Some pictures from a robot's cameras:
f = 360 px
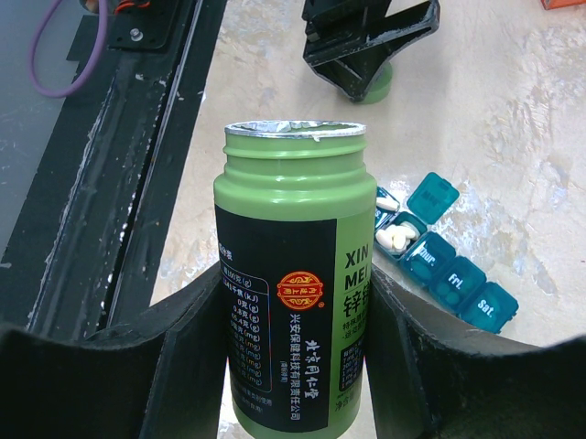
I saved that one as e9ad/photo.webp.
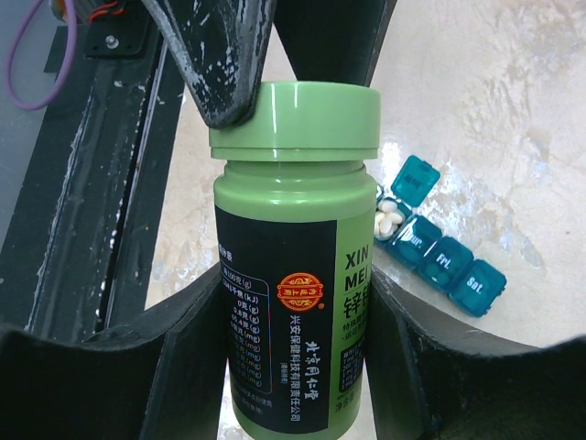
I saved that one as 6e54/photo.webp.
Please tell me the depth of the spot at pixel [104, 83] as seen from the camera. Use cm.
About 39.1 centimetres
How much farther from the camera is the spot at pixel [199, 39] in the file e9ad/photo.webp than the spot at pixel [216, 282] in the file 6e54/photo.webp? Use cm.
29.0 centimetres
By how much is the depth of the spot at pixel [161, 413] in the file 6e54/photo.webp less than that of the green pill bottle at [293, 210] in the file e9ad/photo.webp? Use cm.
2.1 centimetres
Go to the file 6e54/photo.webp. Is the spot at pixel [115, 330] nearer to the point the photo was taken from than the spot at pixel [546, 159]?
Yes
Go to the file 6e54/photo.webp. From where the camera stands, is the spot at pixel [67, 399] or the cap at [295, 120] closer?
The spot at pixel [67, 399]
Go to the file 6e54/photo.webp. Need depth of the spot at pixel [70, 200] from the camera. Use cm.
About 35.1 centimetres
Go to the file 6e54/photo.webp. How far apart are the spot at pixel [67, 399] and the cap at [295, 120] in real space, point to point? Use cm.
About 6.6 centimetres
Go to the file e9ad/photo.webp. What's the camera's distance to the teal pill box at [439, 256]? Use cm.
About 28.1 centimetres
